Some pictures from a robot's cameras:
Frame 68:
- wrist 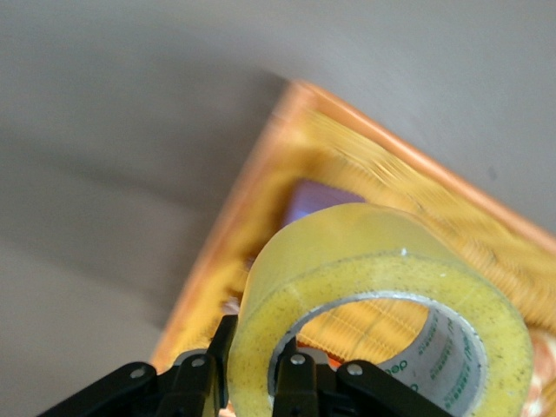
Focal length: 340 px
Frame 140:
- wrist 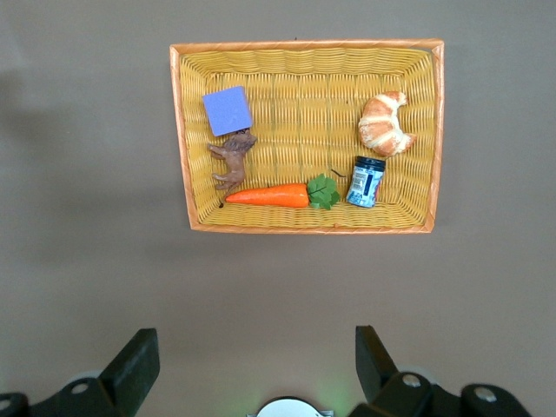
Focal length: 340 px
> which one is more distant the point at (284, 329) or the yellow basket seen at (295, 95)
the point at (284, 329)
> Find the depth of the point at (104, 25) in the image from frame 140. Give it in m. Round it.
~0.54 meters
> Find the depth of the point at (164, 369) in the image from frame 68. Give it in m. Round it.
~0.29 meters
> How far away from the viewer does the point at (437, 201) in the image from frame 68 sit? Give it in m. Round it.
~0.26 meters
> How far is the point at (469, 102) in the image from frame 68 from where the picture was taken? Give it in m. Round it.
~0.27 meters
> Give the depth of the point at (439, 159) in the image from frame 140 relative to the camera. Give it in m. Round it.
~0.50 meters
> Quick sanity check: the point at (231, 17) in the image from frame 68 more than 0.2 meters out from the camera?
yes
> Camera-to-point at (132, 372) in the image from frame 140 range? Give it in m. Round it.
~0.12 meters
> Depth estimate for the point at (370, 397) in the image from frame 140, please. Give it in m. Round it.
~0.12 meters
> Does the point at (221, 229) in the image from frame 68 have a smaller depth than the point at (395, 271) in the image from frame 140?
yes
